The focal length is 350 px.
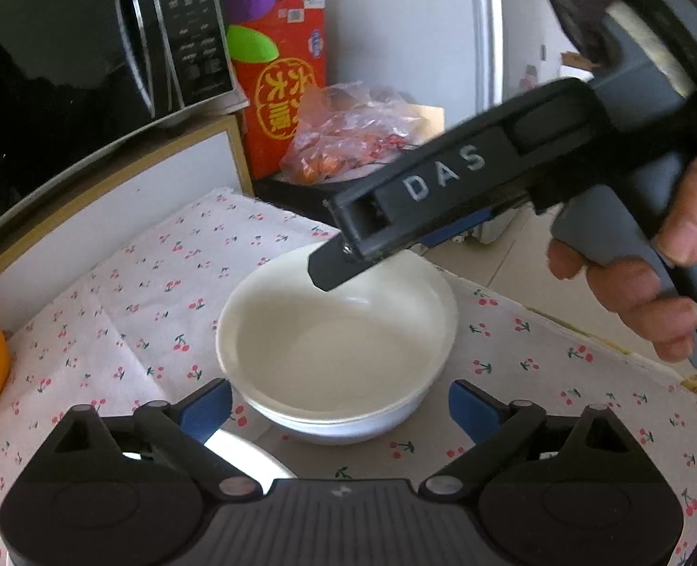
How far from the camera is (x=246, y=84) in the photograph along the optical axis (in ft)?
1.72

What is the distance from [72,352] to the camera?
0.23 meters

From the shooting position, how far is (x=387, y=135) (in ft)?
1.94

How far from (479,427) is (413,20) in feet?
2.36

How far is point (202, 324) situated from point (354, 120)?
0.41 meters

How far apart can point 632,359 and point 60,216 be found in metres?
0.55

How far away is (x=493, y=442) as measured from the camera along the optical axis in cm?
7.3

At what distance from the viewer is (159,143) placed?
0.38 m

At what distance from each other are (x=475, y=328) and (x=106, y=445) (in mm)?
211

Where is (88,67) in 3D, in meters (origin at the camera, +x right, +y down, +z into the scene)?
(-0.257, -0.223, 0.226)

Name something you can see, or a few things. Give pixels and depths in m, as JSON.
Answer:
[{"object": "cherry-print cloth", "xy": [155, 283], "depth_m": 0.294}, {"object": "white bowl", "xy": [339, 340], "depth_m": 0.197}]

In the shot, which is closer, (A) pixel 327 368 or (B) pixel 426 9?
(A) pixel 327 368

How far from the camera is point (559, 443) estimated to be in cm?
7.9

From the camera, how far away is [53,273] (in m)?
0.30

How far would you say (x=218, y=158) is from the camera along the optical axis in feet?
1.47

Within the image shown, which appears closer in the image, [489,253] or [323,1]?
[323,1]

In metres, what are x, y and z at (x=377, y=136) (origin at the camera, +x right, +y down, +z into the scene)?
(0.052, -0.261, 0.586)

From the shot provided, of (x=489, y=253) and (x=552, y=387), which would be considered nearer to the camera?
(x=552, y=387)
